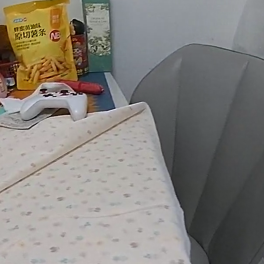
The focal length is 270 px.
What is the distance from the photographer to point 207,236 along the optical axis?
624 millimetres

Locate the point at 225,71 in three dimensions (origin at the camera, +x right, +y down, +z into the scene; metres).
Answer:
(0.227, -0.152, 0.612)

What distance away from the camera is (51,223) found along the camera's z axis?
0.304 meters

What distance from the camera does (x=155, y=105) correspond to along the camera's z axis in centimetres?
68.9

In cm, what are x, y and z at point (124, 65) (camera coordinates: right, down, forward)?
(-1.8, -25.9, 103.4)

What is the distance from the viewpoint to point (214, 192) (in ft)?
1.999

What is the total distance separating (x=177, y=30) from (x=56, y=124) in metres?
0.698

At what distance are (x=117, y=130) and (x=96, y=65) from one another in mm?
492

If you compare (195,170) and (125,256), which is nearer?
(125,256)

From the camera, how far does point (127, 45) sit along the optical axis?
3.303ft

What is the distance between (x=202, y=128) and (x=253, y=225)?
0.260m

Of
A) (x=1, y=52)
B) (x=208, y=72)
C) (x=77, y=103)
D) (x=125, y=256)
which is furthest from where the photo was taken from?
(x=1, y=52)

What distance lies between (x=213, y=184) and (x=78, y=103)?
35.7 cm

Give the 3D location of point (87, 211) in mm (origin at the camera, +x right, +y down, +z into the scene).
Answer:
(-55, 100, 327)

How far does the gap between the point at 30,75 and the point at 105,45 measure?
0.297m

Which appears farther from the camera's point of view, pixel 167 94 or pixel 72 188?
pixel 167 94

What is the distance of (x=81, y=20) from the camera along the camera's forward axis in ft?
3.079

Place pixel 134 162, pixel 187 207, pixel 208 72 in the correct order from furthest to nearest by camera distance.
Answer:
1. pixel 187 207
2. pixel 208 72
3. pixel 134 162

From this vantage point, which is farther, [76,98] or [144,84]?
[144,84]

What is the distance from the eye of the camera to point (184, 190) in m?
0.688

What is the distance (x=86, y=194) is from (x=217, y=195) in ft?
1.205

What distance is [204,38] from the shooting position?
3.418 ft

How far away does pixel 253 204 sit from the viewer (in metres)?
0.480
